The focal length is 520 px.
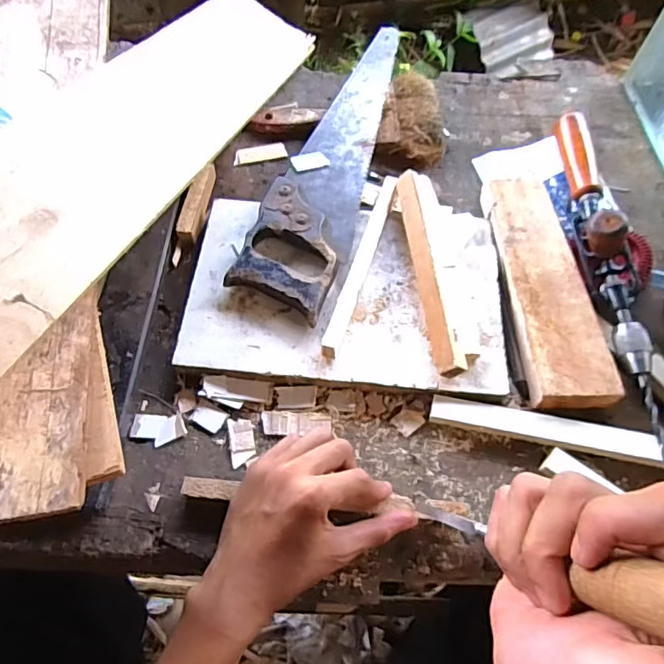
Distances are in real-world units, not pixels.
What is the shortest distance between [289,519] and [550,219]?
0.378m

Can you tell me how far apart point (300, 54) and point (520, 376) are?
48.6cm

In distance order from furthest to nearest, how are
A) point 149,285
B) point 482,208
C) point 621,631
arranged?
point 482,208 → point 149,285 → point 621,631

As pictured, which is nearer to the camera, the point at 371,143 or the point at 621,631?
the point at 621,631

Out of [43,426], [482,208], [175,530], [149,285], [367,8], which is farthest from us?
[367,8]

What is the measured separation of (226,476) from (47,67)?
419 mm

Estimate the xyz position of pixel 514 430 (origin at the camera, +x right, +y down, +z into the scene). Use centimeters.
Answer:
(14.7, 7.9, 42.3)

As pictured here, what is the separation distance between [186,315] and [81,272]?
4.42 inches

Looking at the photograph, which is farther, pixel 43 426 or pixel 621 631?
pixel 43 426

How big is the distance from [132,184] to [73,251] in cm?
8.8

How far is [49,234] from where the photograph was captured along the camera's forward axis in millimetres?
362

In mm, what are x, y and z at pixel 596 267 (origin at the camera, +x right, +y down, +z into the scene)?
(247, -61, 489)

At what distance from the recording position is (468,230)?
51.4 cm

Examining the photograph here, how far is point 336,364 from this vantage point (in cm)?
43.7

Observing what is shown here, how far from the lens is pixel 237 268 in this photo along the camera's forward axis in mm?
455

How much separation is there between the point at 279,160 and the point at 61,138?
23.7cm

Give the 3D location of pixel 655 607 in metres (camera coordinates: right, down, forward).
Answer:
(0.098, 0.084, 0.162)

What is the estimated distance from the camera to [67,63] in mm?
490

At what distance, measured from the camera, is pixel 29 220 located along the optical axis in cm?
36.0

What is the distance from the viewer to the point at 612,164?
0.606 meters

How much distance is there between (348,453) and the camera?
0.373 metres

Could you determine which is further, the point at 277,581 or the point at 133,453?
the point at 133,453

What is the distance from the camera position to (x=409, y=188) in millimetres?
505
